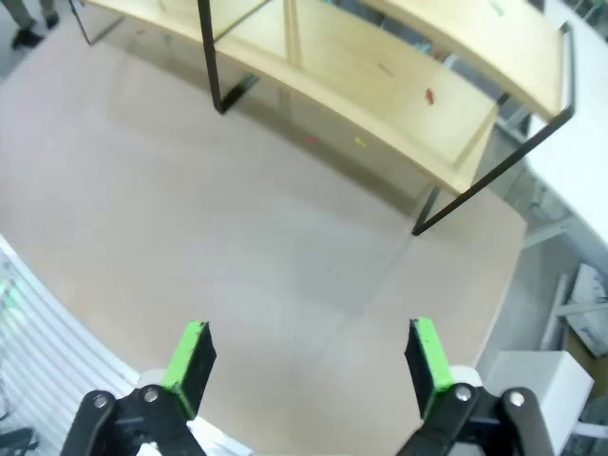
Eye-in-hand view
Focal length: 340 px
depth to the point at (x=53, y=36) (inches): 19.3
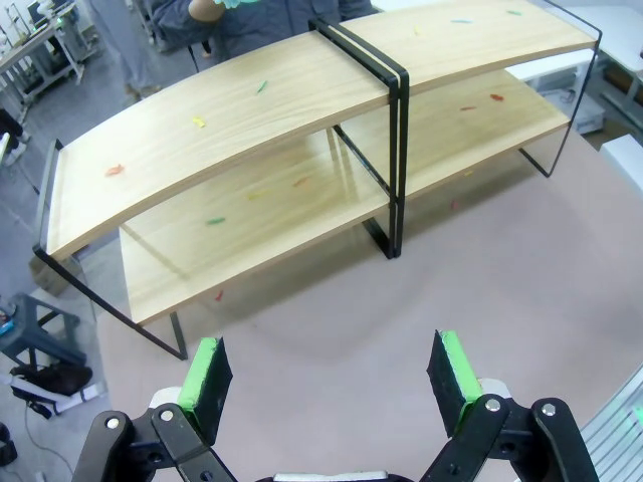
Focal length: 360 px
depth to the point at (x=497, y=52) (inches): 14.7
